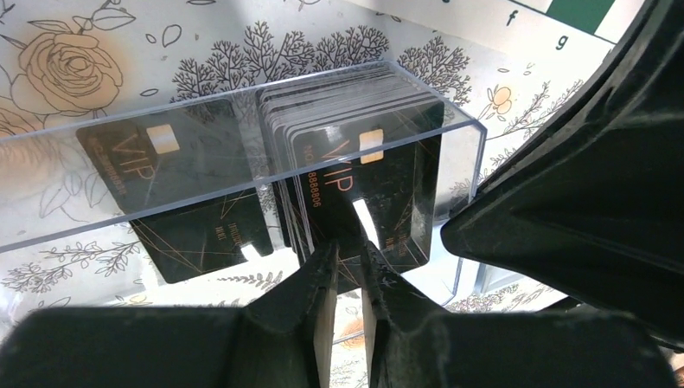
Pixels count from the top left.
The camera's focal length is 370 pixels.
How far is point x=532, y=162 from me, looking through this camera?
9.8 centimeters.
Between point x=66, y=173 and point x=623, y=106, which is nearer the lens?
Point x=623, y=106.
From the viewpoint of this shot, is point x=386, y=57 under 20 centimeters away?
Yes.
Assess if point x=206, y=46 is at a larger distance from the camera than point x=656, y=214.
Yes.
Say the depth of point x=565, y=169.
9.4 centimeters.
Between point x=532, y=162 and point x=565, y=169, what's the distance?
0.8 centimeters.
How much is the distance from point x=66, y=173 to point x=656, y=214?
18.5 centimeters.
